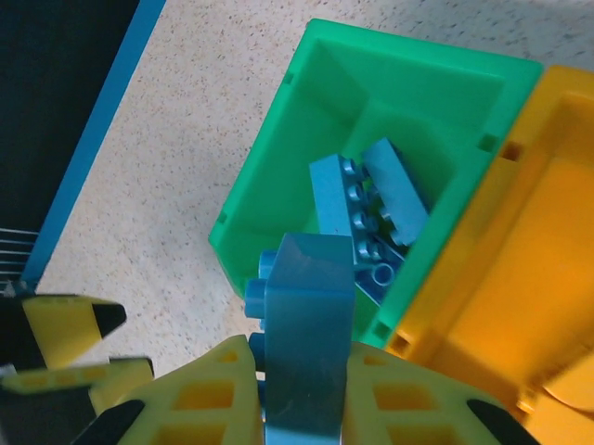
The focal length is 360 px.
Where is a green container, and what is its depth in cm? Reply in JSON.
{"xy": [357, 85], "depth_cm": 22.9}
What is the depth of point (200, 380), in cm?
7.1
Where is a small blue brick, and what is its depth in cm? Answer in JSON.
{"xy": [341, 198], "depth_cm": 19.9}
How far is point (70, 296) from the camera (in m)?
0.266
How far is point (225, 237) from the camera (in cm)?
21.8
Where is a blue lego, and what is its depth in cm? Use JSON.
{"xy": [306, 297], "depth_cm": 7.4}
